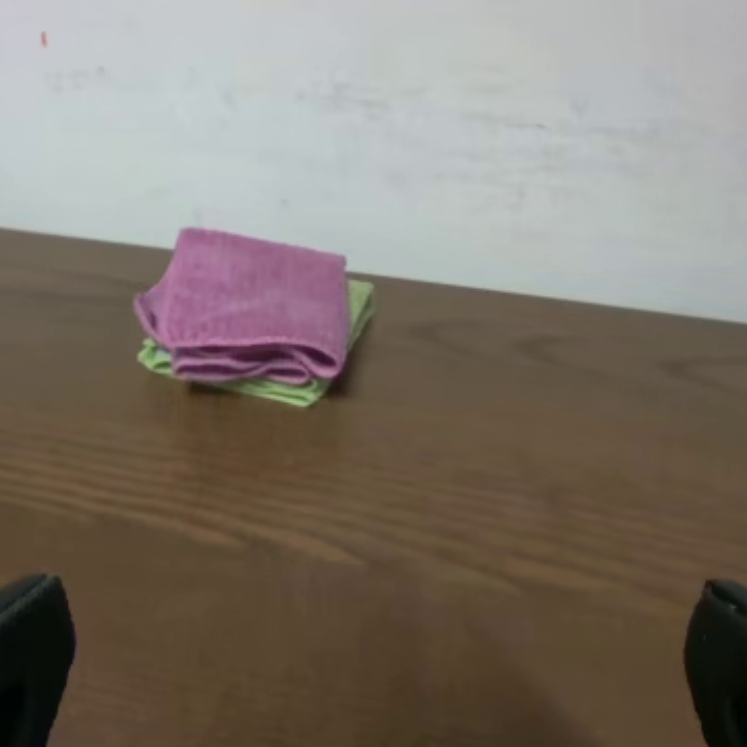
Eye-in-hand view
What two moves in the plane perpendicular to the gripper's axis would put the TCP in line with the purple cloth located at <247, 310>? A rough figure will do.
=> 8 cm to the left, 8 cm down.
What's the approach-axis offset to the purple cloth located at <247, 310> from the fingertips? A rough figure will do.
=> 33 cm.
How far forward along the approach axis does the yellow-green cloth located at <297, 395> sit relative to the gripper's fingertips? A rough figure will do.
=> 32 cm.
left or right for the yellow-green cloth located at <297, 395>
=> Left.
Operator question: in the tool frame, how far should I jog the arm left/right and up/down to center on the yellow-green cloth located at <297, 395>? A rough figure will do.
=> 5 cm to the left, 13 cm down.
